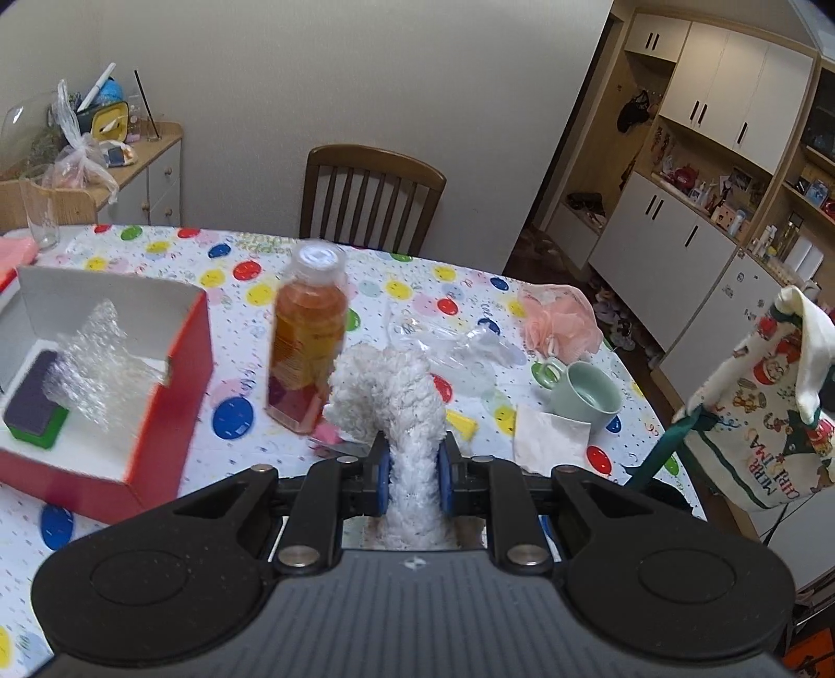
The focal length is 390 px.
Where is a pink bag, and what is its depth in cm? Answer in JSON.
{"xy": [561, 328], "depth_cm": 53.8}
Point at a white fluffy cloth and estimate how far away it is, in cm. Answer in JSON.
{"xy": [386, 391], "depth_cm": 13.6}
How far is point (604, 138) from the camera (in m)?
2.540
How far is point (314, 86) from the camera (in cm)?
94.5
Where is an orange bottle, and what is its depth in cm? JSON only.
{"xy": [311, 304], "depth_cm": 28.2}
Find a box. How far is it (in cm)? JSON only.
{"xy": [163, 316], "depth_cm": 33.5}
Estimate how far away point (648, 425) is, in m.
0.526
